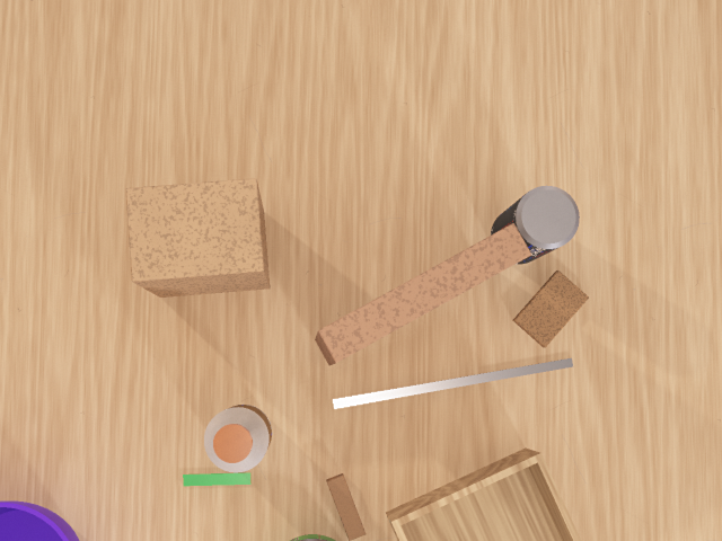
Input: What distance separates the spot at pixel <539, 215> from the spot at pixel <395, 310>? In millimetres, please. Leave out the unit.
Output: 169
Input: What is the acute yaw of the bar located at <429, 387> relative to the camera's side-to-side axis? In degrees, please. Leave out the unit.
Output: 10
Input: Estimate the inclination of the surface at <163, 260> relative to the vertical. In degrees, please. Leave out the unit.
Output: 90
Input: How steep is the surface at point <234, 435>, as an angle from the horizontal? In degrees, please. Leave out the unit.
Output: 0
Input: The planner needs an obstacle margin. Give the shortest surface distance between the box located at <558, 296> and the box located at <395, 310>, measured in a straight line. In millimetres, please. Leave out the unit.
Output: 44
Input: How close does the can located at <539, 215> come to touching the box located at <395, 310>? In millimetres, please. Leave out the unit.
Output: 19
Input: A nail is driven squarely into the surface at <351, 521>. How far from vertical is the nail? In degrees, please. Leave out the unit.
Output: 0
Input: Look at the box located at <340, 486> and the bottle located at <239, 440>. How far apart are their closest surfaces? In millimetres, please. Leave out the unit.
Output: 60
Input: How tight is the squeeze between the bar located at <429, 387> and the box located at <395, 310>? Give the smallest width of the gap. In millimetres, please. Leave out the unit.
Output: 31
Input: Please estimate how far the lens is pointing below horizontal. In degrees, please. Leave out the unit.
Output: 84
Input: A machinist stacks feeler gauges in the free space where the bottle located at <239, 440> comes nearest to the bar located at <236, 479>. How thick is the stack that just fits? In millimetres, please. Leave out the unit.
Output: 10
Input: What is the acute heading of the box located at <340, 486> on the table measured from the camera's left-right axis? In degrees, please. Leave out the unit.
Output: 69
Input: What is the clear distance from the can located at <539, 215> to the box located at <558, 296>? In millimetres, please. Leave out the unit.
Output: 21
